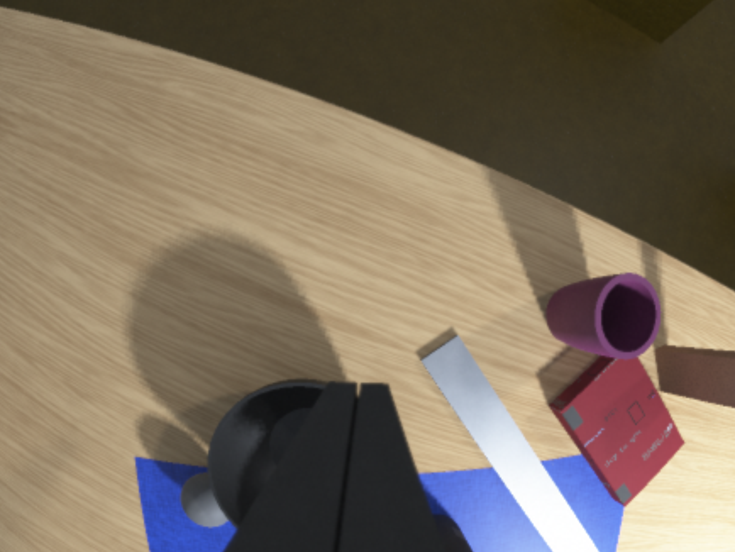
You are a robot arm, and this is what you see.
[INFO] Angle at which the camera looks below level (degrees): 85
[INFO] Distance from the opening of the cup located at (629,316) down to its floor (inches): 3.0
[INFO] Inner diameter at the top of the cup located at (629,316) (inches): 1.9
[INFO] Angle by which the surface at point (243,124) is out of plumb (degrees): 90
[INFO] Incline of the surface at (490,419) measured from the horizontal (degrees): 0
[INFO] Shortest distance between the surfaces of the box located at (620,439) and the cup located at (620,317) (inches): 0.8
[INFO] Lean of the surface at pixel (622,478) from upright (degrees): 90
